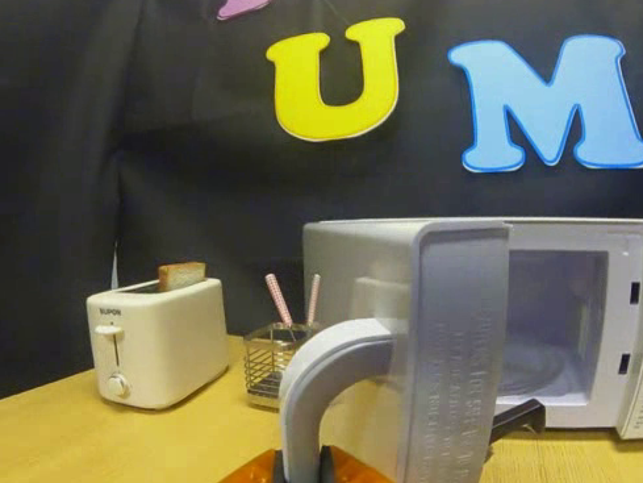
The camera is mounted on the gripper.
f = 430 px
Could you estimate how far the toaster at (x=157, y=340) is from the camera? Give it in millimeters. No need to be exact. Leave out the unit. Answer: 484
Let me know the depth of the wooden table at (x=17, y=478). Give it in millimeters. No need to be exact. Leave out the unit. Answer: 292
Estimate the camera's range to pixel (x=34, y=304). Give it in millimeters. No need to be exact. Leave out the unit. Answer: 783
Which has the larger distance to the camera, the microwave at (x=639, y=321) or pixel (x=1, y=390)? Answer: pixel (x=1, y=390)
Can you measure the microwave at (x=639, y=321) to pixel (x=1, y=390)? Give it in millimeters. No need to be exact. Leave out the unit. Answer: 1071
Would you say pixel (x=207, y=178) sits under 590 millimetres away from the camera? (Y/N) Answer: N.
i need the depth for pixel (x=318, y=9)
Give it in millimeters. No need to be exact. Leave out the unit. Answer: 862
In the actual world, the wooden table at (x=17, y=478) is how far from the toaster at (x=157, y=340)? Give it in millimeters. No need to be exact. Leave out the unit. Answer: 259
